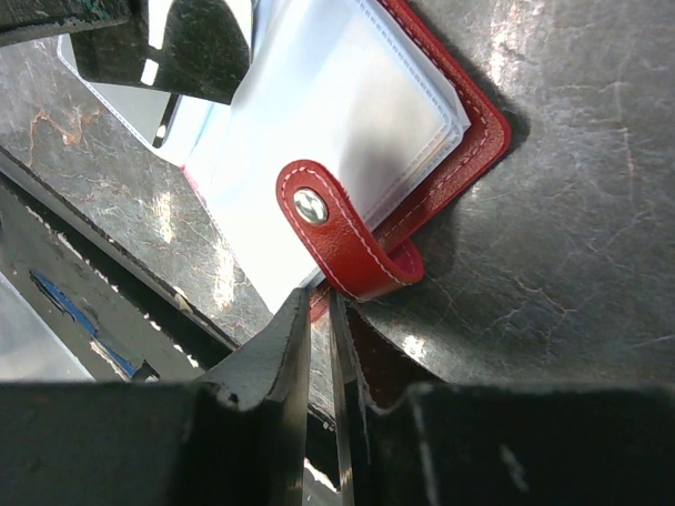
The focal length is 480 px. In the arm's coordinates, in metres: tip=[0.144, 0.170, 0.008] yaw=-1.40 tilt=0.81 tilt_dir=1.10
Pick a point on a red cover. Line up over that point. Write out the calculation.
Red cover: at (364, 272)
Where the gripper would land: (333, 289)
Error right in the picture ≈ 0.024 m
Error up in the picture ≈ 0.023 m
Picture right, in the arm's axes = (cos(yaw), sin(yaw)) = (cos(-1.40), sin(-1.40)) = (0.170, -0.985)
Picture up, in the arm's axes = (-sin(yaw), cos(yaw)) = (0.985, 0.170)
Move = error right × picture right + error up × picture up = 0.024 × (0.170, -0.985) + 0.023 × (0.985, 0.170) = (0.027, -0.020) m
New position = tip + move = (0.144, 0.170) + (0.027, -0.020) = (0.171, 0.150) m
Distance to move = √(0.027² + (-0.020)²) = 0.034 m
Lined up before moving (within 0.02 m)? 0.034 ≥ 0.02, so no
